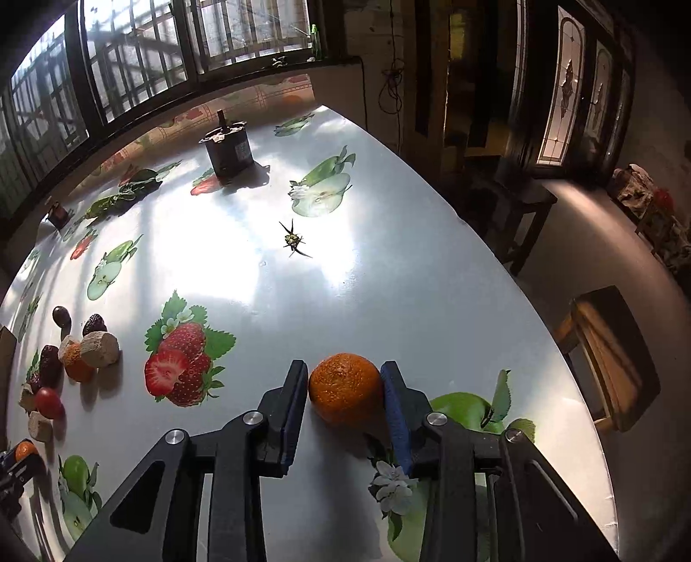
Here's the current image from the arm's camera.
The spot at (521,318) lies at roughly 101 mm from the camera.
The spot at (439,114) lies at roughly 902 mm from the camera.
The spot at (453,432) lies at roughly 69 mm from the camera.
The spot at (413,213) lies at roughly 163 mm from the camera.
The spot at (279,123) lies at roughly 428 mm from the camera.
